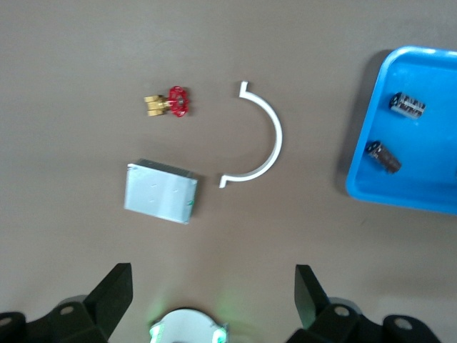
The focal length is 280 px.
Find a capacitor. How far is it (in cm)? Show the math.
Pixel: (376, 150)
Endpoints: (370, 143), (397, 170)
Size in the image = √((397 − 370)² + (170 − 143)²) = 38 px
Physical size ≈ 6.8 cm
Depth = focal length × physical size ÷ size in the image = 280 × 6.8 ÷ 38 = 50.1 cm
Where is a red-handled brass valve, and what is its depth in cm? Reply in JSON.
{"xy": [176, 103], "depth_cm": 46.1}
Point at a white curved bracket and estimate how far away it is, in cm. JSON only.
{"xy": [235, 178], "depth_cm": 52.1}
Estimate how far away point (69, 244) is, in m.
0.64
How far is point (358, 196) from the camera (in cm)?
51.0
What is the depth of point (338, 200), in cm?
54.9
